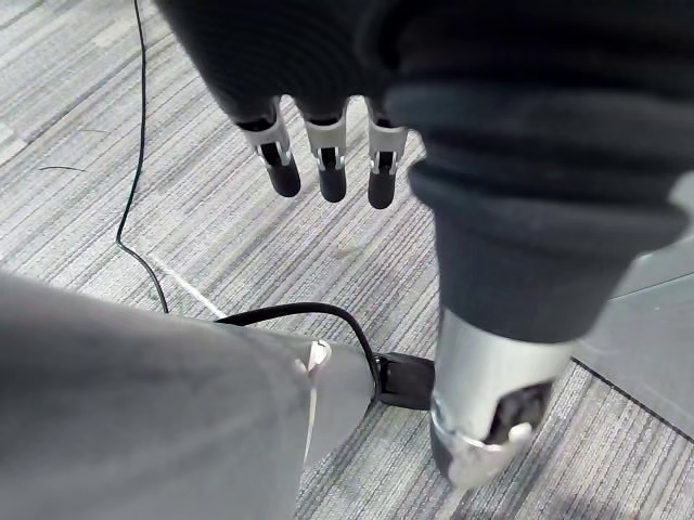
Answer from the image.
How far does point column 398, row 362 lie from the point of view of this shot?

Around 42.2 centimetres

Estimate the camera's range to point column 107, row 142.

Around 56.2 centimetres

Checking: how far is point column 593, row 199 from my camera right now?

Around 6.5 centimetres

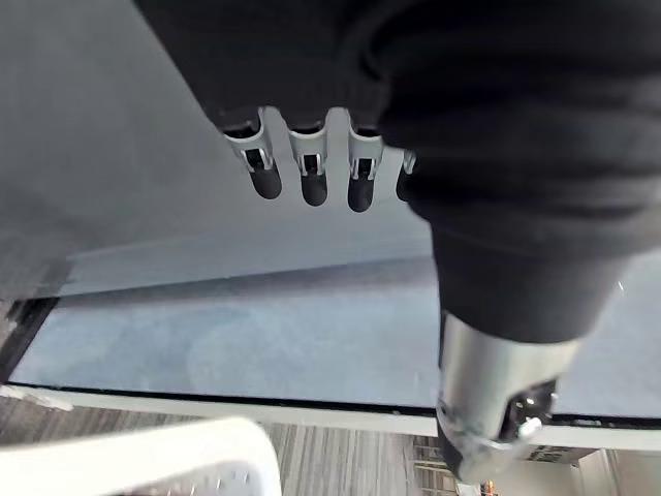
How far does point column 592, row 266 lie from the point of view of this shot?

Around 6.8 centimetres

Estimate the camera's range to point column 584, row 249.

Around 6.3 centimetres

Checking: how far is point column 565, row 324 from my camera right now?

Around 8.0 centimetres

